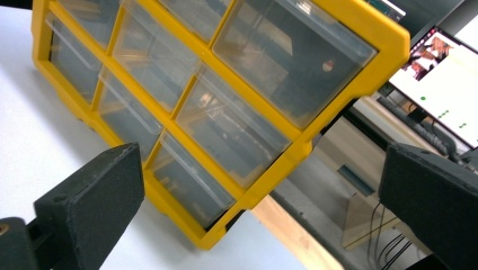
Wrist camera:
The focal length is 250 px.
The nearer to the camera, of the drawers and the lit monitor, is the drawers.
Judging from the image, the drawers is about 114 millimetres long.
